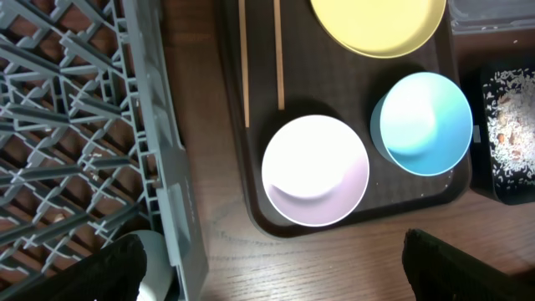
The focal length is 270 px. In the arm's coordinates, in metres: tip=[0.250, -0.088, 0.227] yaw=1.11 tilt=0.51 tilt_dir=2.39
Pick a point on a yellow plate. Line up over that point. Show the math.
Yellow plate: at (381, 28)
Where the gripper would land: (238, 185)
Error right in the picture: about 0.183 m
Error up in the picture: about 0.203 m
Picture right, in the arm's axes = (cos(yaw), sin(yaw)) = (cos(1.11), sin(1.11)) = (0.445, 0.896)
Picture up, in the arm's axes = (-sin(yaw), cos(yaw)) = (-0.896, 0.445)
Move = error right * picture right + error up * picture up = 0.183 * (0.445, 0.896) + 0.203 * (-0.896, 0.445) = (-0.100, 0.254) m
Target = tip + move = (0.250, -0.088) + (-0.100, 0.254) = (0.150, 0.166) m
Distance to move = sqrt((-0.100)^2 + 0.254^2) = 0.273 m
Lined up already (within 0.02 m)? 0.273 >= 0.02, so no
